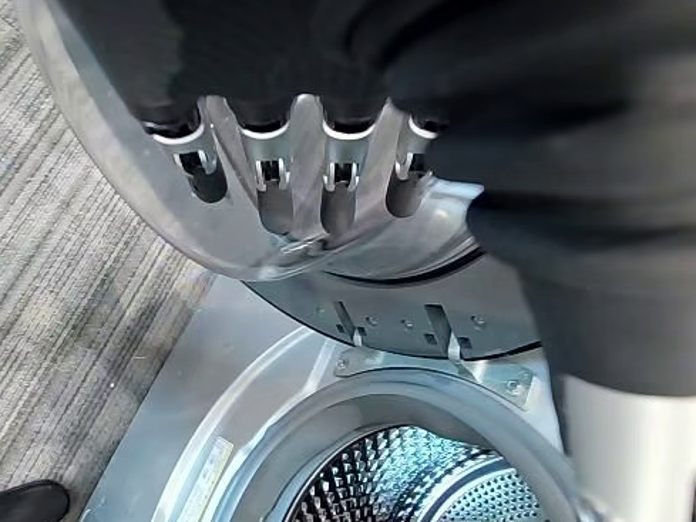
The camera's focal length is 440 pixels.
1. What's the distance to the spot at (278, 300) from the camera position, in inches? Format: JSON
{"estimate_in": 15.9}
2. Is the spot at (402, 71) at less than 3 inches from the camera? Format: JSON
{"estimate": true}
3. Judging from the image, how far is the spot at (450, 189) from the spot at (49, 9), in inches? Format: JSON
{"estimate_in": 6.8}
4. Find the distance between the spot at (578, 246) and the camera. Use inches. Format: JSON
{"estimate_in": 2.6}
